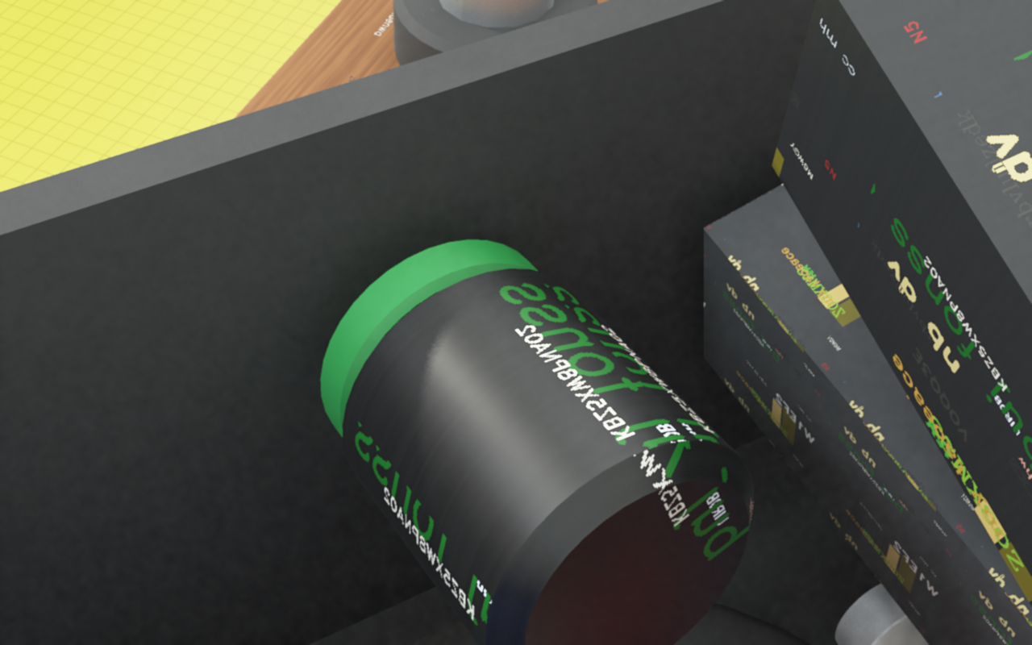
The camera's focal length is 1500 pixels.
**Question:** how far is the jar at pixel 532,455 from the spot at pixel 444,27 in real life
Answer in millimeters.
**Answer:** The straight-line distance between the spot at pixel 444,27 and the jar at pixel 532,455 is 405 millimeters.

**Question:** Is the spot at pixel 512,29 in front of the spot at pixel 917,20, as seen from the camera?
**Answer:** no

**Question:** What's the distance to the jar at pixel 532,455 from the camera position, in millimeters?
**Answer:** The jar at pixel 532,455 appears at a camera distance of 312 millimeters.

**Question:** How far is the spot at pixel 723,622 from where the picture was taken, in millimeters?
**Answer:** From the lens, the spot at pixel 723,622 is about 492 millimeters away.

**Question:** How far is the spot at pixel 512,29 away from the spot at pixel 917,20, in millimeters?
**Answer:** The actual distance between the spot at pixel 512,29 and the spot at pixel 917,20 is close to 403 millimeters.

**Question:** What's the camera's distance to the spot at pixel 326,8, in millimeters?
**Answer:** The estimated depth of the spot at pixel 326,8 from the camera is 2238 millimeters.

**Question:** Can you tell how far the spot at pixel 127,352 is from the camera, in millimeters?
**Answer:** From the lens, the spot at pixel 127,352 is about 365 millimeters away.

